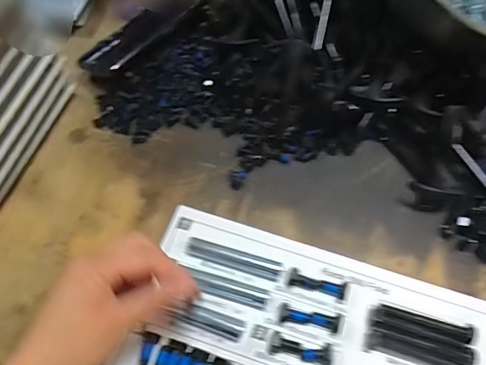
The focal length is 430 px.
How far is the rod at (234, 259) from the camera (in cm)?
39.6
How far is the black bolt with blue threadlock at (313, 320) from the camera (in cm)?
37.2
